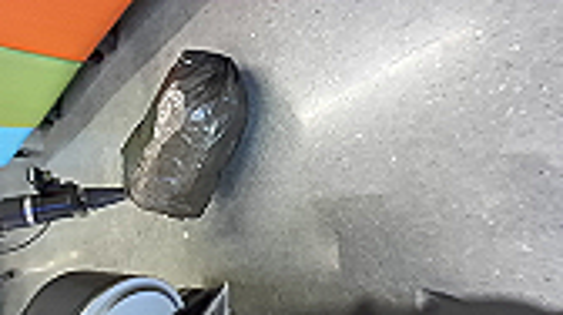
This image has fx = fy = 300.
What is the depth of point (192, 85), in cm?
58.5
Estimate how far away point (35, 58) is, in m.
1.003
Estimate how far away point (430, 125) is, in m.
0.496
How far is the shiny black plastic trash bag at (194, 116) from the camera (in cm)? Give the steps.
Physical size ≈ 35.3 cm
Edge pixels: (148, 210), (224, 57)
Size in pixels = sqrt((224 - 148)^2 + (210 - 57)^2) = 171 px
Depth = focal length * physical size / size in pixels = 300 * 35.3 / 171 = 61.9 cm
